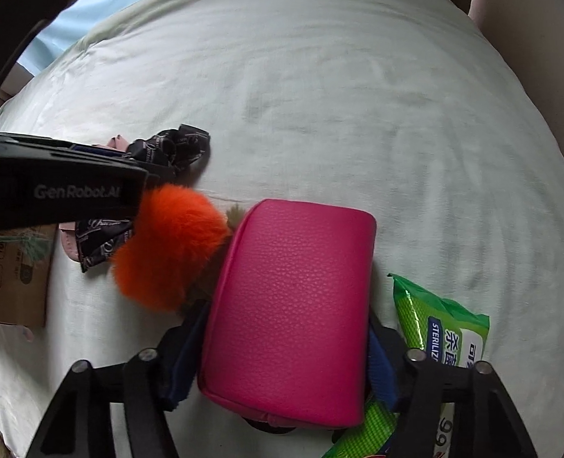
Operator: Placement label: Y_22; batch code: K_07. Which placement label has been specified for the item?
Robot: Y_22
Operator: the surface at (397, 179) further from lens than the surface at (386, 311)
Robot: yep
Operator: Is it the bright pink pouch at pixel (292, 309) or the surface at (455, 86) that's closer to the camera?
Robot: the bright pink pouch at pixel (292, 309)
Operator: Could you estimate how far the surface at (383, 202) is from the camera?
Robot: 0.142 metres
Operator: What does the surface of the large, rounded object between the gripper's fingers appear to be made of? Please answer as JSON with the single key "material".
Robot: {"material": "leather or imitation leather"}
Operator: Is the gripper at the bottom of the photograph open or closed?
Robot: The gripper is open, with its two fingers apart on either side of an object.
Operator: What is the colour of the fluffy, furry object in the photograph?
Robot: Bright orange
Operator: Depth comparison between the orange fur pompom at pixel (168, 248) and the surface at (204, 119): which is farther?
Robot: the surface at (204, 119)
